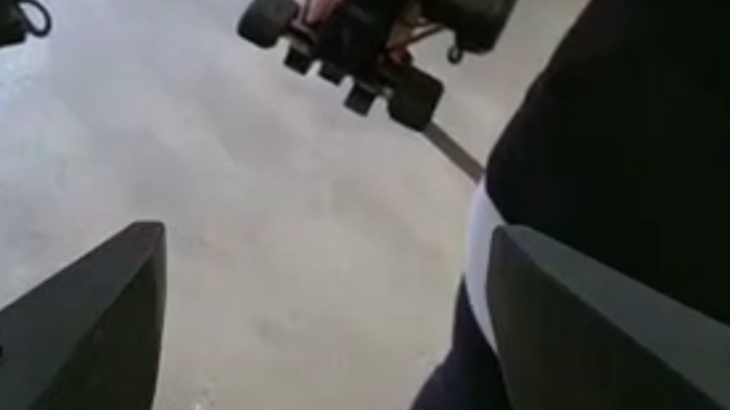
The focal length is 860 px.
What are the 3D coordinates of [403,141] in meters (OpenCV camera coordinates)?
(0.095, -0.172, 2.317)

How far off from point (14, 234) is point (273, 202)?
0.59 meters

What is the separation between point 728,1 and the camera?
553mm

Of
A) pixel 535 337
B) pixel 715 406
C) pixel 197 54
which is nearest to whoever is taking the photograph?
pixel 715 406

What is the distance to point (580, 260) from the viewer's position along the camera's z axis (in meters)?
0.10

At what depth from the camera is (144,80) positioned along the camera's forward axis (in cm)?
212.5

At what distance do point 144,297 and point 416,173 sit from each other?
7.092 ft

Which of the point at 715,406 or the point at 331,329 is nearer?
the point at 715,406

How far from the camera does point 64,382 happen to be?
66 millimetres

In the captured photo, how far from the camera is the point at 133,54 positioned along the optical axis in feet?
7.15

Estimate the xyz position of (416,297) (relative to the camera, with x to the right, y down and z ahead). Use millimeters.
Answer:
(104, 197, 1935)

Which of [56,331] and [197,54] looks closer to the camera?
[56,331]

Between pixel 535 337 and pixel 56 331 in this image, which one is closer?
pixel 56 331

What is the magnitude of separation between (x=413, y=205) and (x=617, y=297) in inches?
81.08

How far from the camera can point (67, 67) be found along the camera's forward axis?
2057 mm

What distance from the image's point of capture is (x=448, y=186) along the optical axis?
2242 mm

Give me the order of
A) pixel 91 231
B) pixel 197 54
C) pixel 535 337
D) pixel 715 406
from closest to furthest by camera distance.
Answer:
1. pixel 715 406
2. pixel 535 337
3. pixel 91 231
4. pixel 197 54

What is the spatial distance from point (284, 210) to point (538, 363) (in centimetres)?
189.6

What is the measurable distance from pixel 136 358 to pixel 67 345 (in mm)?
19

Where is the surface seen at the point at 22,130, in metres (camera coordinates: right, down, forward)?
(-0.776, -0.164, 1.853)

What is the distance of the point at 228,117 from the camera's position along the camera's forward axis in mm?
2140

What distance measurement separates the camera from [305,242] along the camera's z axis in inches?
76.00

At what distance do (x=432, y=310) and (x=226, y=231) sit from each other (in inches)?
18.83
